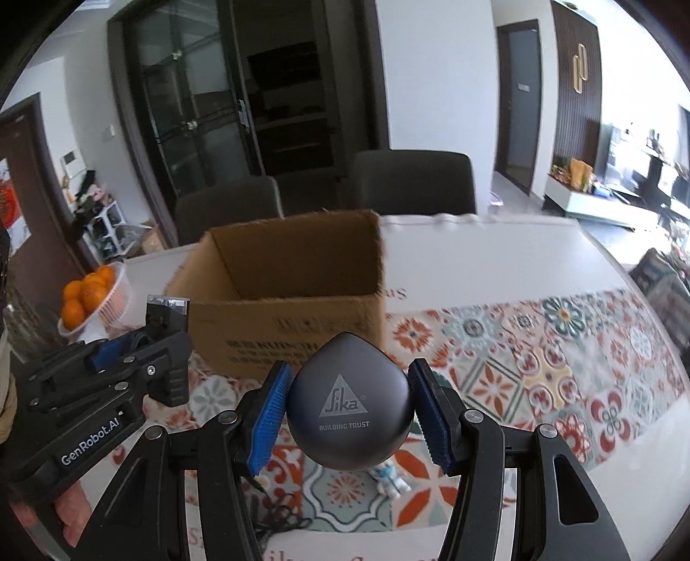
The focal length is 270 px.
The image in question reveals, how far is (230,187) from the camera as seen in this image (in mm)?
630

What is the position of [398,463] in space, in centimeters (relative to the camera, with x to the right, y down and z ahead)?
(5.2, 17.5, 23.8)

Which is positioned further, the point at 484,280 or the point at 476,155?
the point at 476,155

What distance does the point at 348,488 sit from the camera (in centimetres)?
22.3

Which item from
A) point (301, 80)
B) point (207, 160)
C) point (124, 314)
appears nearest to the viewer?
point (124, 314)

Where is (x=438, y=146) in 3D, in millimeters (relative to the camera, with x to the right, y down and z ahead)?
(472, -789, 1180)

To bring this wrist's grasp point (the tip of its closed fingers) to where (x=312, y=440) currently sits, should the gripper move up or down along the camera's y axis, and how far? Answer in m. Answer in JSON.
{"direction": "down", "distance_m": 0.018}

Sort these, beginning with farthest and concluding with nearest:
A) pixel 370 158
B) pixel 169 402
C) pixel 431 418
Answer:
pixel 370 158, pixel 169 402, pixel 431 418

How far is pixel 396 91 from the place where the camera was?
0.98 m

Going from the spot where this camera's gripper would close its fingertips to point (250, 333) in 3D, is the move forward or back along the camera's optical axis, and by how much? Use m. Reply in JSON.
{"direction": "forward", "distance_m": 0.118}

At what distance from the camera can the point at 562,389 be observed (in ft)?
0.83

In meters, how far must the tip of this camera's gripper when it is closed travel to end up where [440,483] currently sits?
0.20

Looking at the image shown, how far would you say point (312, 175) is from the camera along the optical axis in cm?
300.4

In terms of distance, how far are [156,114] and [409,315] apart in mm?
1836

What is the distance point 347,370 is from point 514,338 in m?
0.33

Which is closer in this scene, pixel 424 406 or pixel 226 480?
pixel 226 480

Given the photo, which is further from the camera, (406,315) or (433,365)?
(406,315)

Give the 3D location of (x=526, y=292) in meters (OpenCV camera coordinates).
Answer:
(0.307, -0.008, 0.386)

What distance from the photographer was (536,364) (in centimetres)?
29.1

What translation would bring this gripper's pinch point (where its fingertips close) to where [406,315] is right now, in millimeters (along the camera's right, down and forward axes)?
(83, -9, 255)

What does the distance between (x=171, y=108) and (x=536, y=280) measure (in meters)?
1.90

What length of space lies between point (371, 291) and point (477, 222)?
354 mm

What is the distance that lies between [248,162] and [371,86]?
80.9cm

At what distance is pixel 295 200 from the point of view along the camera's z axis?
8.220 ft

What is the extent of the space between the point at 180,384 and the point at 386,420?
5.08 inches

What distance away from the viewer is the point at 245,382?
32.9 centimetres

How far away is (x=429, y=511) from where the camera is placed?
0.634 ft
